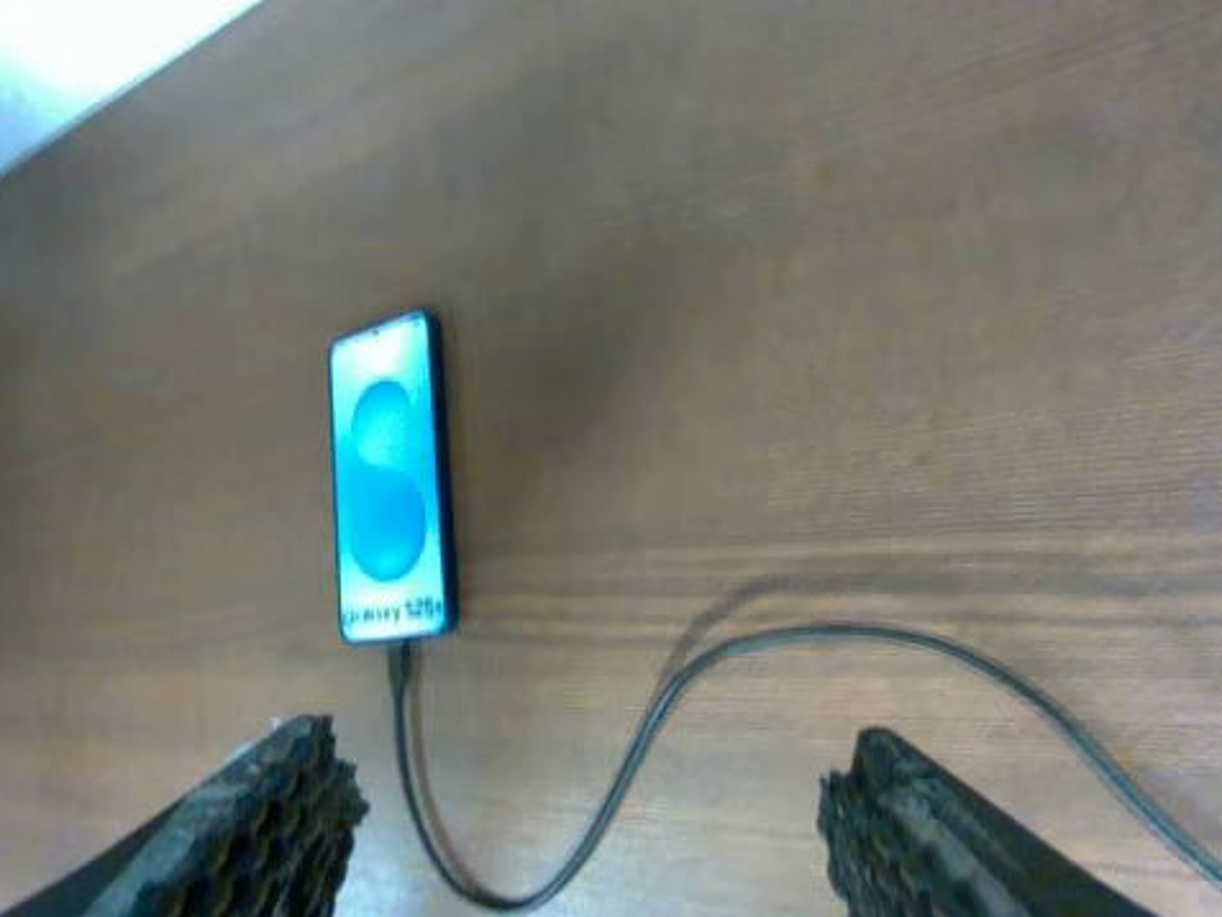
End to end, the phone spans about 0.159m.
